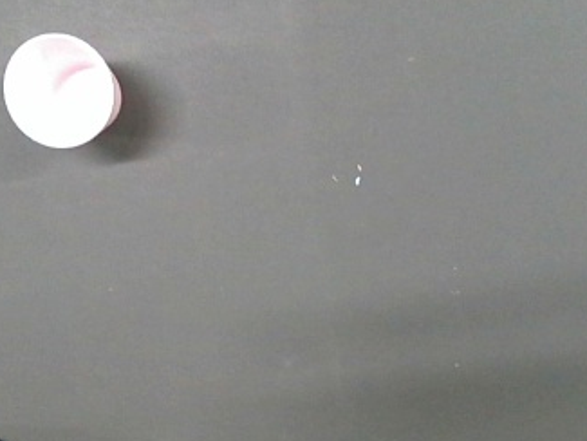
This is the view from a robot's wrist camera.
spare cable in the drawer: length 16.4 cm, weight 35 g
The surface at <539, 102> — depth? Use centimetres. Leave out the unit. -> 58.3
Out of the cup at <62, 91> and the surface at <407, 436>, which one is the farther away? -> surface at <407, 436>
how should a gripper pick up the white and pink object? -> gently, without squeezing too hard
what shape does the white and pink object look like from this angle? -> roughly round
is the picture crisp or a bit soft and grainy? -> a bit soft and grainy
How far away does the surface at <584, 234> sit from the point where this was shot? Use centimetres. Leave out the unit. -> 59.9
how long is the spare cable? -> 16.4 cm
How far from the camera would you say the surface at <37, 422> is? Use centimetres. Leave out the unit. -> 60.1
